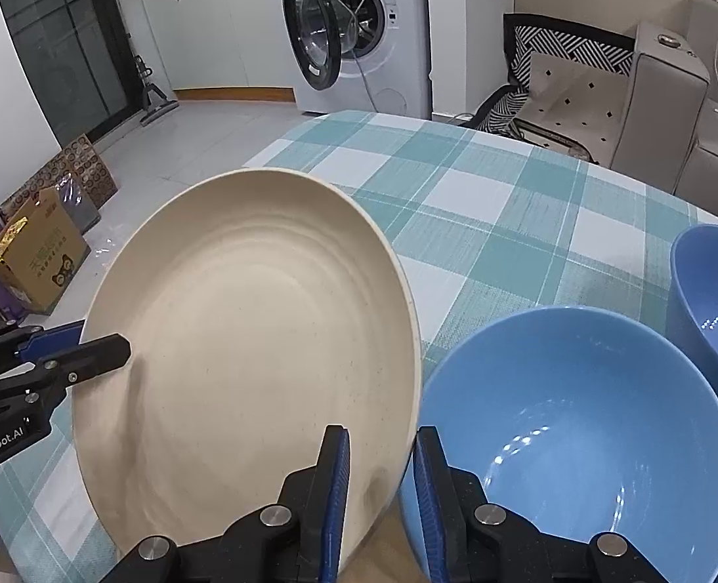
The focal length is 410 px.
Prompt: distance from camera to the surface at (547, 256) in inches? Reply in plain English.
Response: The surface at (547, 256) has a depth from the camera of 13.0 inches.

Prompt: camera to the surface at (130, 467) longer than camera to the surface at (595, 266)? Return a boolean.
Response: false

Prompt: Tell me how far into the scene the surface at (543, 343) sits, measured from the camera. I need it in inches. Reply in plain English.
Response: The camera is separated from the surface at (543, 343) by 7.6 inches.

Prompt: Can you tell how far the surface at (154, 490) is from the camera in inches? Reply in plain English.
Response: The surface at (154, 490) sits 6.6 inches from the camera.

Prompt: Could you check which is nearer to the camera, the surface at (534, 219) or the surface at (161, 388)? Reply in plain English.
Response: Of the surface at (534, 219) and the surface at (161, 388), the camera is closer to the surface at (161, 388).

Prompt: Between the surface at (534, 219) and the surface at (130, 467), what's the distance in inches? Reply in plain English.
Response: Between the surface at (534, 219) and the surface at (130, 467), the distance is 15.2 inches.

